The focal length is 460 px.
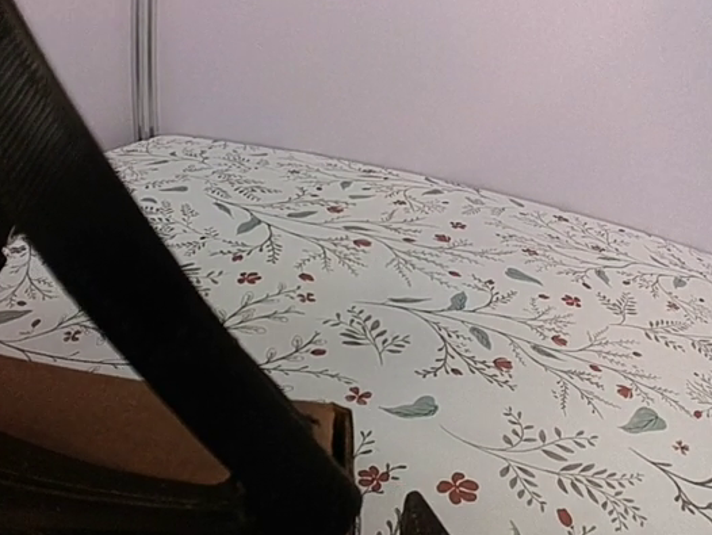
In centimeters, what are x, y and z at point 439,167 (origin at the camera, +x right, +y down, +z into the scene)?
(10.5, -12.5, 56.6)

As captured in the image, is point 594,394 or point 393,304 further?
point 393,304

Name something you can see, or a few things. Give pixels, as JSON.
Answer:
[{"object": "cardboard", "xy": [43, 407]}]

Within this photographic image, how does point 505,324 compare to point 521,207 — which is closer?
point 505,324

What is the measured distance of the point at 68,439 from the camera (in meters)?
0.07

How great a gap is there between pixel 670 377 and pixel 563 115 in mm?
340

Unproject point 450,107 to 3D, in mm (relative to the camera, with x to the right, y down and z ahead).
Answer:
(115, -193, 531)

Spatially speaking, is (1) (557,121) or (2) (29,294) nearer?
(2) (29,294)

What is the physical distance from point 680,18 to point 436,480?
53.1 centimetres

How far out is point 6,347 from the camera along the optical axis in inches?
8.36

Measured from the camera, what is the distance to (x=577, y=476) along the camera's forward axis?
179 mm

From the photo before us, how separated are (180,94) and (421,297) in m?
0.57

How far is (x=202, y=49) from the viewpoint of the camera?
624 mm

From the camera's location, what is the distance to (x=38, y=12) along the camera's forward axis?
1.483ft

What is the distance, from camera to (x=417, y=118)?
551 millimetres

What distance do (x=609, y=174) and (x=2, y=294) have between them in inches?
23.82

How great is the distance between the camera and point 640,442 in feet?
0.65

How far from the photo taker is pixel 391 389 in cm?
22.6
